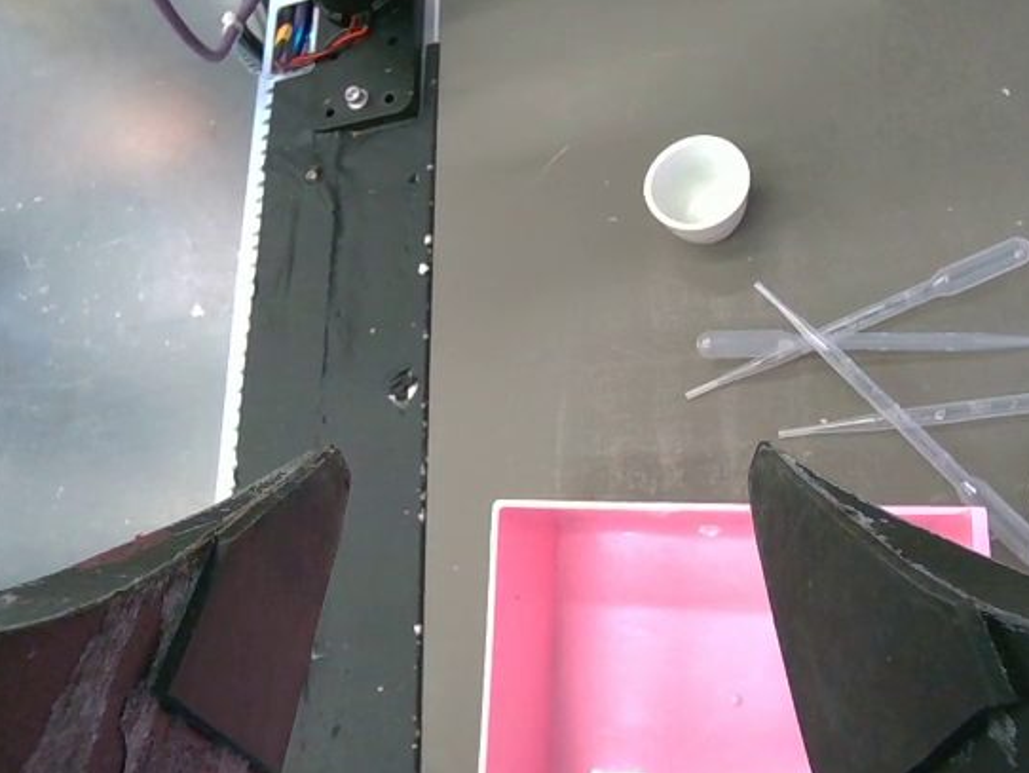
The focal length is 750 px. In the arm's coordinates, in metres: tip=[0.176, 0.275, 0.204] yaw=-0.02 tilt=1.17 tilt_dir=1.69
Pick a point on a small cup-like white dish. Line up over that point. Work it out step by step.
Small cup-like white dish: pixel (697, 187)
Going straight down, the gripper lands at: (654, 517)
Gap right in the picture ≈ 0.016 m
Gap up in the picture ≈ 0.155 m
Picture right, in the arm's axes = (cos(yaw), sin(yaw)) = (cos(-0.02), sin(-0.02)) = (1.000, -0.020)
Picture up, in the arm's axes = (-sin(yaw), cos(yaw)) = (0.020, 1.000)
Move = gap right × picture right + gap up × picture up = 0.016 × (1.000, -0.020) + 0.155 × (0.020, 1.000) = (0.019, 0.155) m
Goal = tip + move = (0.176, 0.275) + (0.019, 0.155) = (0.195, 0.430) m
Length of the move = √(0.019² + 0.155²) = 0.156 m
Lined up before the move (within 0.02 m)? 0.156 ≥ 0.02, so no
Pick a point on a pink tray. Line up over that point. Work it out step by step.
Pink tray: pixel (718, 667)
Going straight down, the gripper lands at: (654, 517)
Gap right in the picture ≈ 0.014 m
Gap up in the picture ≈ -0.057 m
Picture right, in the arm's axes = (cos(yaw), sin(yaw)) = (cos(-0.02), sin(-0.02)) = (1.000, -0.020)
Picture up, in the arm's axes = (-sin(yaw), cos(yaw)) = (0.020, 1.000)
Move = gap right × picture right + gap up × picture up = 0.014 × (1.000, -0.020) + (-0.057) × (0.020, 1.000) = (0.013, -0.057) m
Goal = tip + move = (0.176, 0.275) + (0.013, -0.057) = (0.189, 0.218) m
Length of the move = √(0.013² + (-0.057)²) = 0.058 m
Lined up before the move (within 0.02 m)? 0.058 ≥ 0.02, so no
